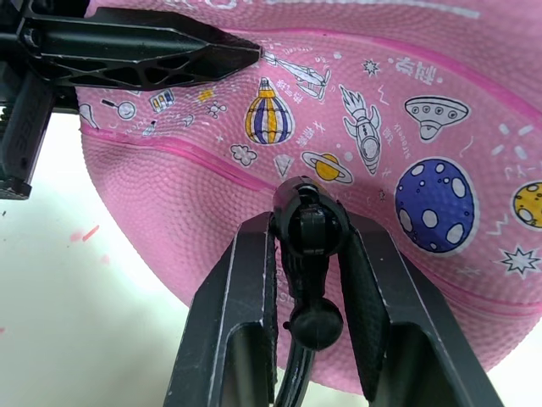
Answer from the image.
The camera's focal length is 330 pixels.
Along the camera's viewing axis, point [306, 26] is 0.10 metres out.
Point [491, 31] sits 0.07 metres from the camera.
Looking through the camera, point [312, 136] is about 0.12 metres away.
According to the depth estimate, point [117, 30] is 0.10 metres from the camera.
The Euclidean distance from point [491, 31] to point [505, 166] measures 0.03 metres.
